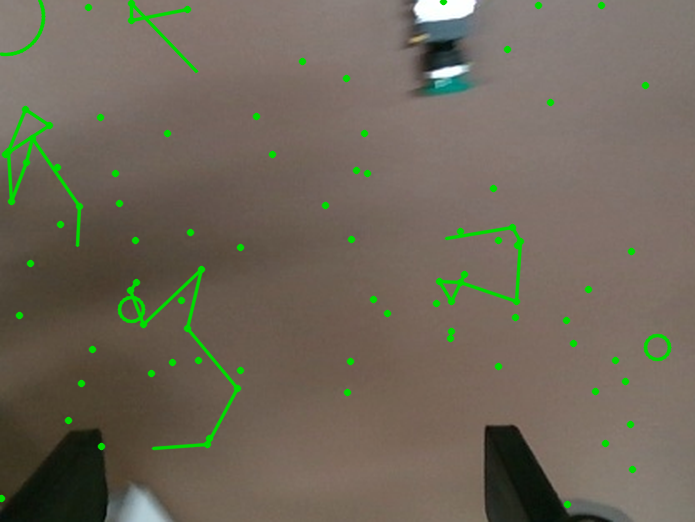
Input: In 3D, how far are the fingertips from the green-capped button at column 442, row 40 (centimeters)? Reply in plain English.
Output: That's about 36.6 cm.
